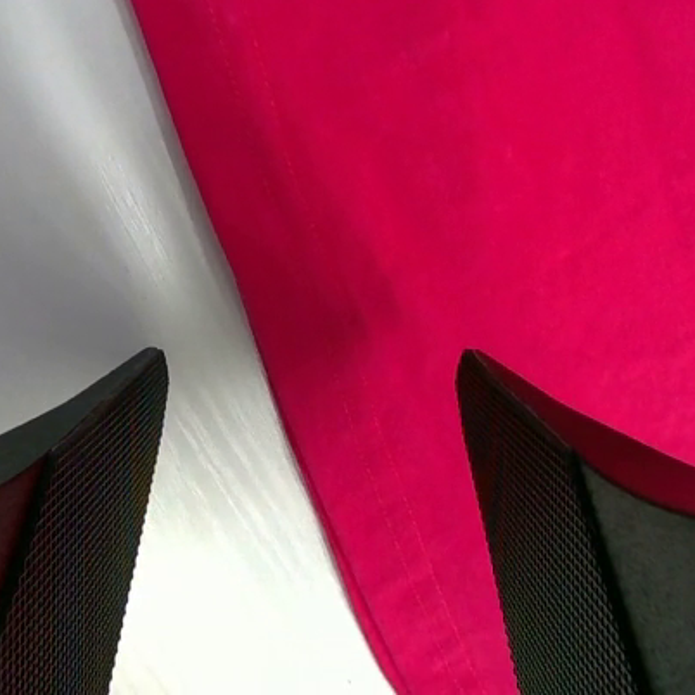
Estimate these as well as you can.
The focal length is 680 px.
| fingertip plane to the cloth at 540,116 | 5.9 centimeters |
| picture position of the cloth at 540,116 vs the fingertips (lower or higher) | higher |
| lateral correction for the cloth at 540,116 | right |
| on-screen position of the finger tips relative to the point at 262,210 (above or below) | below |
